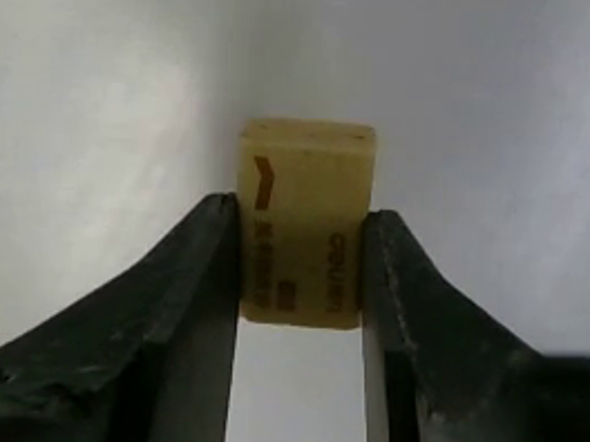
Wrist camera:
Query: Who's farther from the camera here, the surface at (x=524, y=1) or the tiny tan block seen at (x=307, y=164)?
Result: surface at (x=524, y=1)
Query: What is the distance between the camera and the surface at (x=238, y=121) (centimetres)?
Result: 18.8
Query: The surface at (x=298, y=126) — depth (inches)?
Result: 5.8
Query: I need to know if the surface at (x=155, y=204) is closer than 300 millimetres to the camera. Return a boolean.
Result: true
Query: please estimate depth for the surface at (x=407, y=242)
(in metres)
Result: 0.124
